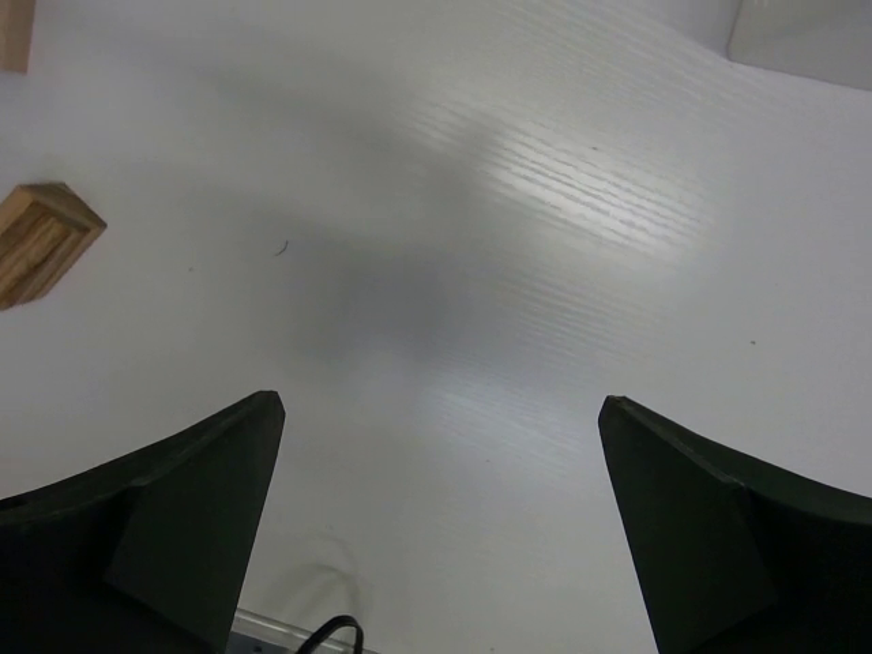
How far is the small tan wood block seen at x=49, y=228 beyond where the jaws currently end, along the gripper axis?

Approximately 11.9 centimeters.

